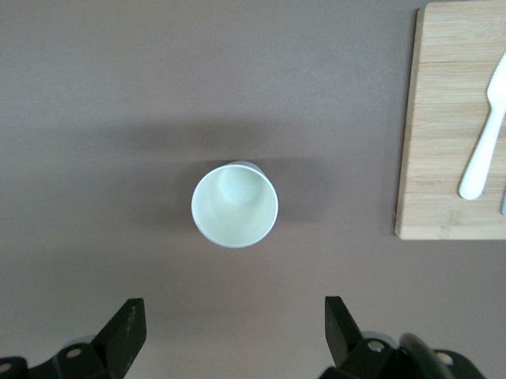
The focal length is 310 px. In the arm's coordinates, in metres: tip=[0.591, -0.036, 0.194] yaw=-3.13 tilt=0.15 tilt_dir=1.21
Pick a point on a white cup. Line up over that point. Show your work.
White cup: pixel (234, 200)
Going straight down, the gripper lands at: (252, 202)
Gap right in the picture ≈ -0.020 m
Gap up in the picture ≈ 0.000 m
Picture right, in the arm's axes = (cos(yaw), sin(yaw)) = (cos(-3.13), sin(-3.13)) = (-1.000, -0.012)
Picture up, in the arm's axes = (-sin(yaw), cos(yaw)) = (0.012, -1.000)
Move = gap right × picture right + gap up × picture up = -0.020 × (-1.000, -0.012) + 0.000 × (0.012, -1.000) = (0.020, 0.000) m
Target = tip + move = (0.591, -0.036) + (0.020, 0.000) = (0.611, -0.036) m
Distance to move = √(0.020² + 0.000²) = 0.02000 m
Lined up before moving (within 0.02 m)? 0.02000 ≥ 0.02, so no
